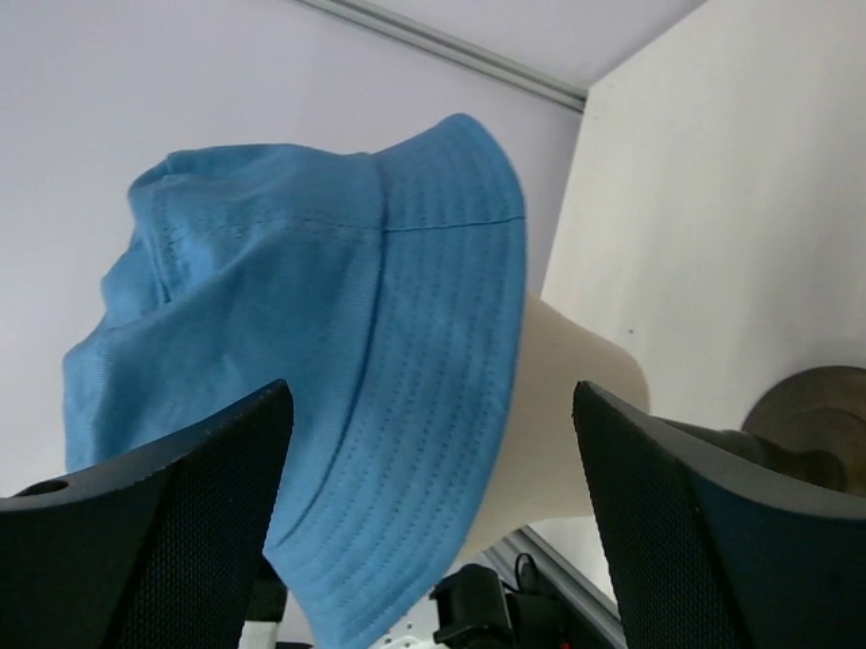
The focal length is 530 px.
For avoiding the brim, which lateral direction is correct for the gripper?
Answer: right
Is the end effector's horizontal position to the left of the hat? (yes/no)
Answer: no
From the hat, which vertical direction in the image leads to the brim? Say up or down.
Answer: down
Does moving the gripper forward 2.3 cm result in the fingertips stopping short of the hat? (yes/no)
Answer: yes
